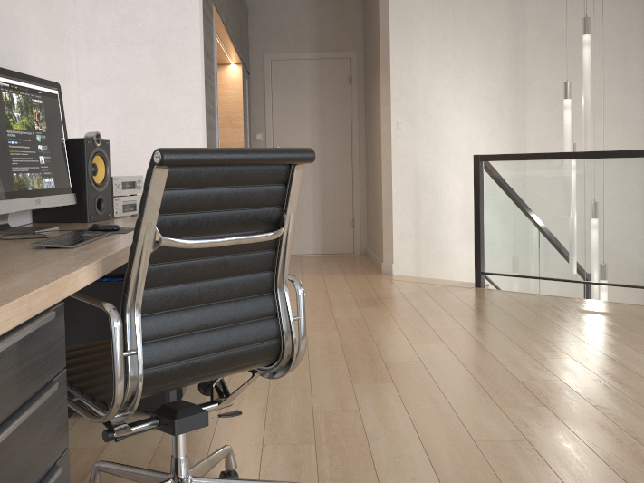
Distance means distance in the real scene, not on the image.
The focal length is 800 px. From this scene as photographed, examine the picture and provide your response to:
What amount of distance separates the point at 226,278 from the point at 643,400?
2.06 metres

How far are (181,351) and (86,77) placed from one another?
2.35 meters

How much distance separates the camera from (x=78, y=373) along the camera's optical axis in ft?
6.39

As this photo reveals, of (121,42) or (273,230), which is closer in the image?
(273,230)

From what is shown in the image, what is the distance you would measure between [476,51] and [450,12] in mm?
541

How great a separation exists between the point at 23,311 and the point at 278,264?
0.85m

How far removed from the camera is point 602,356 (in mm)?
3969

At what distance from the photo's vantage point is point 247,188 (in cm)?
188

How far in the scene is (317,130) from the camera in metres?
8.40

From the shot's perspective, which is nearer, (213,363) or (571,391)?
(213,363)

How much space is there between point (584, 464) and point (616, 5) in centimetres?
695

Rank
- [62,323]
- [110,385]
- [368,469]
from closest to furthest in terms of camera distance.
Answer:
1. [62,323]
2. [110,385]
3. [368,469]

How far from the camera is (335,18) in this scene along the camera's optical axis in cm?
830

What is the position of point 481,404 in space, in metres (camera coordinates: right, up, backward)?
(0.62, -0.64, -3.21)

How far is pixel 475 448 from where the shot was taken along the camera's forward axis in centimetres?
273

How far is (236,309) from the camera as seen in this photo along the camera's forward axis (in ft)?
6.45

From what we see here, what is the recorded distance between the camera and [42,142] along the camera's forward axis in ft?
9.00

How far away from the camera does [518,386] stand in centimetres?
346

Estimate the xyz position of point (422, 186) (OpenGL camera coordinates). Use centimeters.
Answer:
(89, 49, -719)

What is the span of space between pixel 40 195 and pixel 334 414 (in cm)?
136

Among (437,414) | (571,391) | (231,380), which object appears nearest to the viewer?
(437,414)

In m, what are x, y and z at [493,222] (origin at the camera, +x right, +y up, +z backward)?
(1.27, 0.14, -6.05)

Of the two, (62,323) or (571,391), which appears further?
(571,391)
